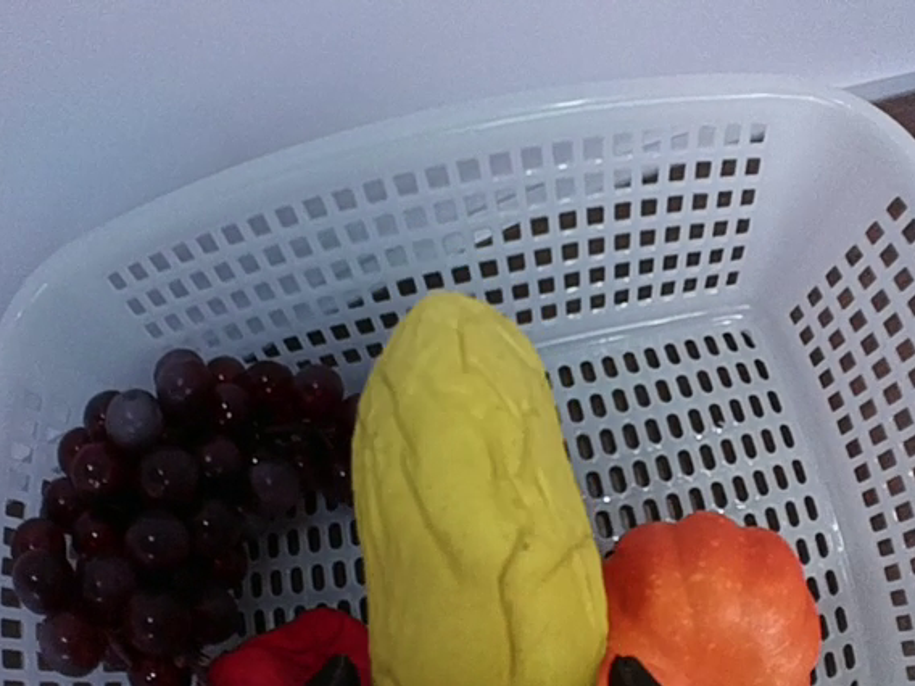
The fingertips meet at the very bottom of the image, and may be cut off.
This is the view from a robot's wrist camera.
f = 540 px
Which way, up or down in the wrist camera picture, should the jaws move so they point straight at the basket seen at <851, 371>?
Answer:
Up.
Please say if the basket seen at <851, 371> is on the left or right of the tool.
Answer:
Right.
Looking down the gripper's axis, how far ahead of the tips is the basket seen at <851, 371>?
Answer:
102 millimetres.
